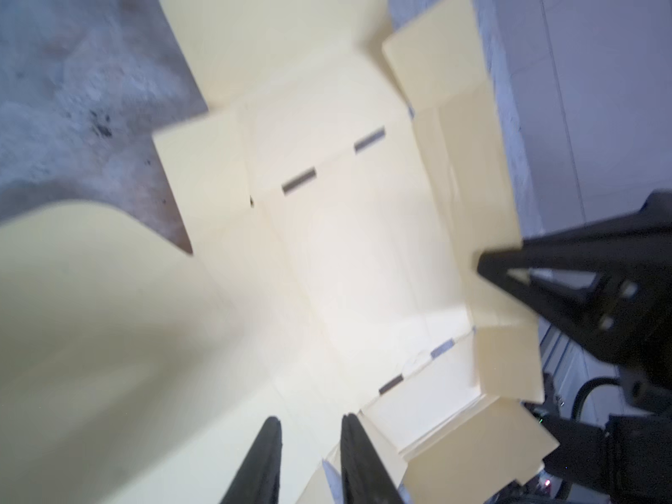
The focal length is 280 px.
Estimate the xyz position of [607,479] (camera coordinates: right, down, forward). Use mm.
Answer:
(273, 215, 299)

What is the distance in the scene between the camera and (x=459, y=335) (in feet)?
0.690

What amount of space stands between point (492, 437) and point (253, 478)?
0.201 meters

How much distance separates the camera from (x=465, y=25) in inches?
5.69

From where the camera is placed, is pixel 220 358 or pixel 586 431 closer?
pixel 220 358

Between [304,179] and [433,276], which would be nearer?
[304,179]

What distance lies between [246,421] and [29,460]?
0.266 ft

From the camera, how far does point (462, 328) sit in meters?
0.211

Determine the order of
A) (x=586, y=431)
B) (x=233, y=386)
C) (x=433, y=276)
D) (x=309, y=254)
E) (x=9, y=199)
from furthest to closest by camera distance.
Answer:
(x=586, y=431), (x=433, y=276), (x=309, y=254), (x=233, y=386), (x=9, y=199)

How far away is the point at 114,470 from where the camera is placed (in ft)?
0.323

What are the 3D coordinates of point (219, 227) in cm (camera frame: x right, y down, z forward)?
(-5.8, -1.1, 13.4)

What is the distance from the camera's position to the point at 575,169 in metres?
0.546

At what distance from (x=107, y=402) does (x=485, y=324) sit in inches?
8.81

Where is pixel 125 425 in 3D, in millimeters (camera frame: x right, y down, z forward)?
(-85, 65, 103)

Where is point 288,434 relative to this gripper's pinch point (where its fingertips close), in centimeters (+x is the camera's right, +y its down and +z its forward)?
(-1.7, 4.0, 6.0)

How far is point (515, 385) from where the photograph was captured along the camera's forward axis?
0.201m

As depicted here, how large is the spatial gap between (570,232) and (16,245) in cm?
25.1

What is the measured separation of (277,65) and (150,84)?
6.4 cm

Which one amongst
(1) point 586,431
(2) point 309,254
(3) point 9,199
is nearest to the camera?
(3) point 9,199

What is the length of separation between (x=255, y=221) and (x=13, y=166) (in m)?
0.094

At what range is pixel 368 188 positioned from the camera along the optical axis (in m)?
0.166

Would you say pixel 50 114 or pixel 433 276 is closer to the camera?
pixel 50 114

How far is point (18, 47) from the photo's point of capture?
10.3cm

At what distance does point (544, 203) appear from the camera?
1.897 feet

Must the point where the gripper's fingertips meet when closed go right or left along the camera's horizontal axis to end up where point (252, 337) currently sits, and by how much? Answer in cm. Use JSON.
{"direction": "left", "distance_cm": 3.5}

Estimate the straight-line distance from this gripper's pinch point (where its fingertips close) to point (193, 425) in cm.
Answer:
6.5

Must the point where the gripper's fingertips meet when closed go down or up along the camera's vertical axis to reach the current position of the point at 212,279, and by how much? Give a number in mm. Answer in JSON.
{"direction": "up", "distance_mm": 43}
